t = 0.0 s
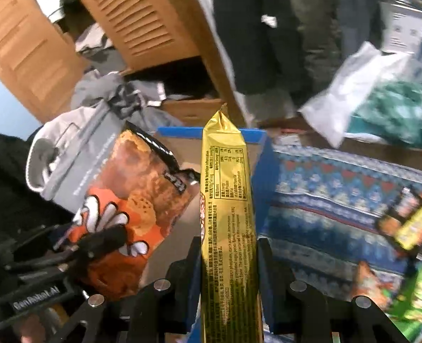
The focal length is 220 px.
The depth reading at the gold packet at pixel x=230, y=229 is 11.1 cm.
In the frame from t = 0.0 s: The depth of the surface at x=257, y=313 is 8.3 cm.
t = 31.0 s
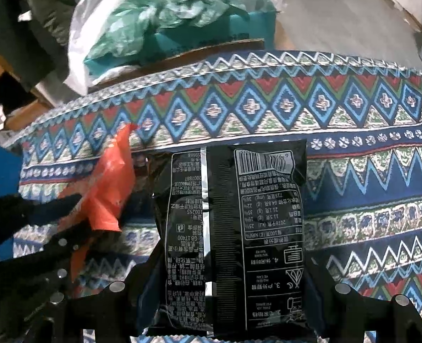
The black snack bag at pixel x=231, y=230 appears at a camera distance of 9.4 cm.
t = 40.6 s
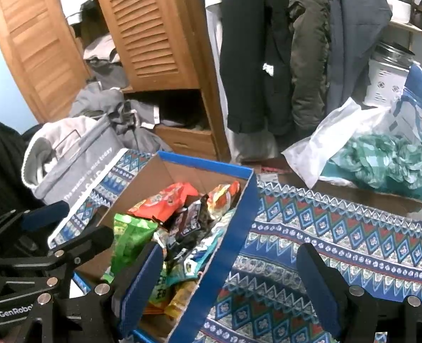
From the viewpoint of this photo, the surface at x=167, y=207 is 39.8 cm away.
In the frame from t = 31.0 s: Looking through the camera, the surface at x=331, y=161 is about 17.5 cm away.
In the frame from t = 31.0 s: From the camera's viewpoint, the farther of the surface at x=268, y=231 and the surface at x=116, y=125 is the surface at x=116, y=125.
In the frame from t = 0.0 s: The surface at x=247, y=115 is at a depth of 76.0 cm.
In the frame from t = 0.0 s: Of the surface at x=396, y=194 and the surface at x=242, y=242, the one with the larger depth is the surface at x=396, y=194.
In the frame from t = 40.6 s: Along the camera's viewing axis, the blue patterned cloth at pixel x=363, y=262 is 29.4 cm out.
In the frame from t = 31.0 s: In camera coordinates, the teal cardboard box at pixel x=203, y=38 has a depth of 31.7 cm.
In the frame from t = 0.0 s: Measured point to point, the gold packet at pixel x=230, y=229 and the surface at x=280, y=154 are 29.3 cm apart.
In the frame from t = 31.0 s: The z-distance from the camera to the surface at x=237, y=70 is 20.7 cm.
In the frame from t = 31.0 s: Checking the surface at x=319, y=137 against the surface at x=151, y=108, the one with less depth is the surface at x=319, y=137.
